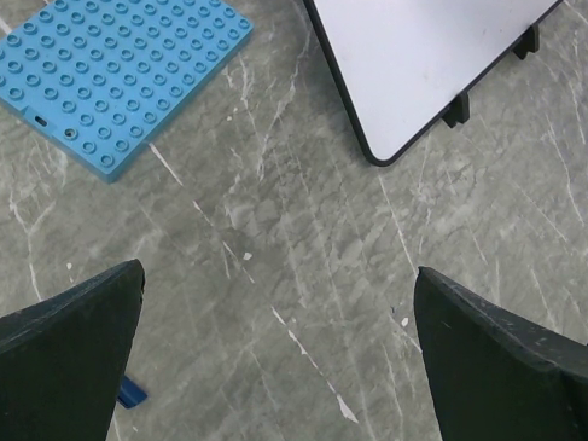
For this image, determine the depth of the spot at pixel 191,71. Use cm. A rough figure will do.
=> 39 centimetres
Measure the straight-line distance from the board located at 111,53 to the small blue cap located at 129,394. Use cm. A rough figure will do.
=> 26 centimetres
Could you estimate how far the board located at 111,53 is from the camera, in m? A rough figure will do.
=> 0.37 metres
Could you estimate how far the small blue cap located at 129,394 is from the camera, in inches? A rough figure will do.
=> 12 inches
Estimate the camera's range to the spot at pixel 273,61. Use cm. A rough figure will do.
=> 44 centimetres
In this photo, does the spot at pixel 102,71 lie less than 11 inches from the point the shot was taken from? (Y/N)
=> N
